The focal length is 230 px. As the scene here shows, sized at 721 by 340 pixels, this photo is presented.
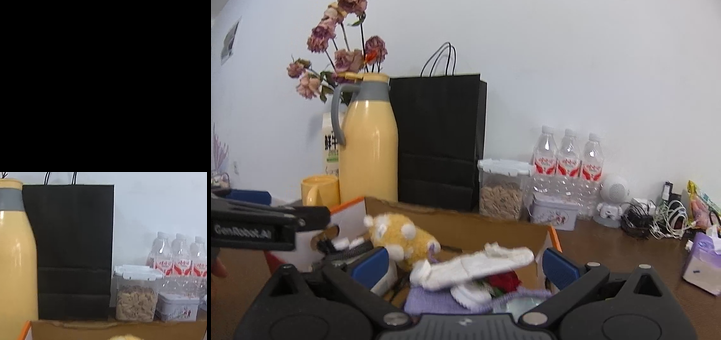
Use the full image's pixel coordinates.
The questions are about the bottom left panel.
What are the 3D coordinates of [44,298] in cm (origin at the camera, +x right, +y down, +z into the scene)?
(-14.0, 9.9, 52.8)

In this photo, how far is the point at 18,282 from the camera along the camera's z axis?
39.3cm

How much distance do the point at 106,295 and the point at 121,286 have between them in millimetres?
42

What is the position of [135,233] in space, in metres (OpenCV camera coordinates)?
(0.093, -0.065, 0.661)

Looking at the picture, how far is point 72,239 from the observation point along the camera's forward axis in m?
0.530

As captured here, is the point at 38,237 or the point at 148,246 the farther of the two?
the point at 148,246

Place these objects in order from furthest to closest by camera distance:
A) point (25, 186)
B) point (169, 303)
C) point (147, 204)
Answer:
point (147, 204) → point (169, 303) → point (25, 186)

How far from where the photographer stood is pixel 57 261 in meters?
0.530

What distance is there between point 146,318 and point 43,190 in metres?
0.396

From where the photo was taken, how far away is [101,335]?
14.09 inches

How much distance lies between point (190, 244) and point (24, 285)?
50.9 centimetres

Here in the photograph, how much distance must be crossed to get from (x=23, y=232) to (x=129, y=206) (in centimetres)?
34.4

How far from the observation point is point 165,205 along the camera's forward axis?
665 millimetres

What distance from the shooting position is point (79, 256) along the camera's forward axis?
0.534 metres

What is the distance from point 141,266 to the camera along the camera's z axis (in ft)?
2.212

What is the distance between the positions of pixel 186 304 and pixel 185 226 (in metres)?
0.249

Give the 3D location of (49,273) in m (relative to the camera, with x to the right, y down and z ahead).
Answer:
(-0.127, 0.039, 0.529)

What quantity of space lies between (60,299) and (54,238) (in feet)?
0.474

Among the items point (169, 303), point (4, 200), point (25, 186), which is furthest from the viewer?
point (169, 303)

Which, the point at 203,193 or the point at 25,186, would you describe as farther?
the point at 203,193

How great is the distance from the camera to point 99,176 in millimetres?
629

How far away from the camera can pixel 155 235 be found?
67.1 centimetres
